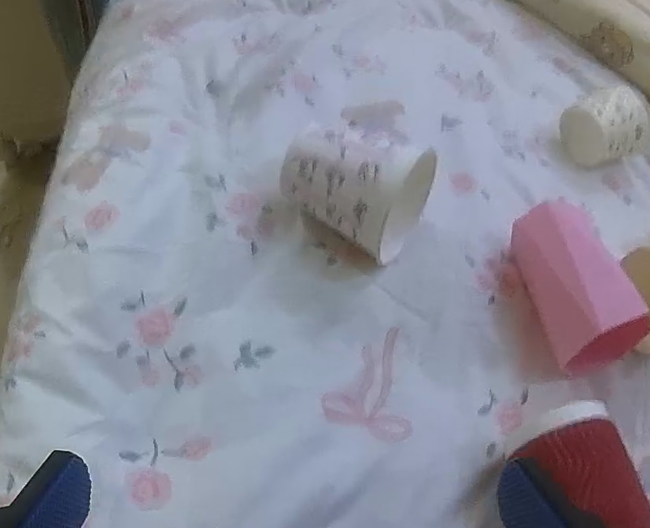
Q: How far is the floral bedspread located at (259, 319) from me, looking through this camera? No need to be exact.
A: I'd estimate 10 inches.
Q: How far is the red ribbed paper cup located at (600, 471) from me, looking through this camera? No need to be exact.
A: I'd estimate 7 inches.
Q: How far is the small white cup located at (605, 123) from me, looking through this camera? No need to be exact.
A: I'd estimate 14 inches.
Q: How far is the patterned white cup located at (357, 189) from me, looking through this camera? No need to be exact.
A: I'd estimate 10 inches.
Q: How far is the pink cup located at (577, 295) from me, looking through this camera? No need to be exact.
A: I'd estimate 9 inches.
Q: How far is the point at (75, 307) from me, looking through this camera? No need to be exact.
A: I'd estimate 9 inches.
